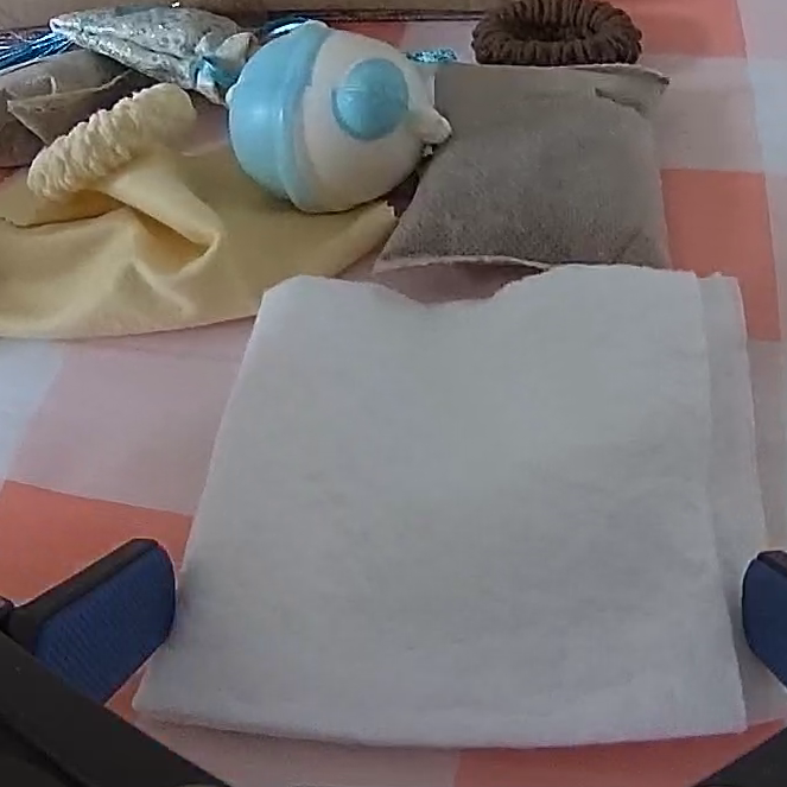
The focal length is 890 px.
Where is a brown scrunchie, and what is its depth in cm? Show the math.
Position in the image: (553, 30)
Opposite edges: (474, 31), (639, 31)
Size in pixels = 639 - 474 = 165 px
True size ≈ 4.9 cm
Distance = focal length × true size / size in pixels = 890 × 4.9 / 165 = 26.4 cm
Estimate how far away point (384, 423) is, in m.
0.18
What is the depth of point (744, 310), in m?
0.19
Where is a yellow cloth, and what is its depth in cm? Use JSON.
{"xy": [125, 234], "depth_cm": 20.5}
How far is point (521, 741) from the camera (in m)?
0.14
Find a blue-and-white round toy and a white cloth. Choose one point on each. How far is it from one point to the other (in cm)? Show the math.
Blue-and-white round toy: at (329, 115), depth ≈ 19.6 cm
White cloth: at (468, 522), depth ≈ 15.9 cm
Offset in the image plane ≈ 9.1 cm
Depth offset = 19.6 - 15.9 = 3.7 cm
Distance = √(offset in the image plane² + depth offset²) = √(9.1² + 3.7²) = 9.8 cm
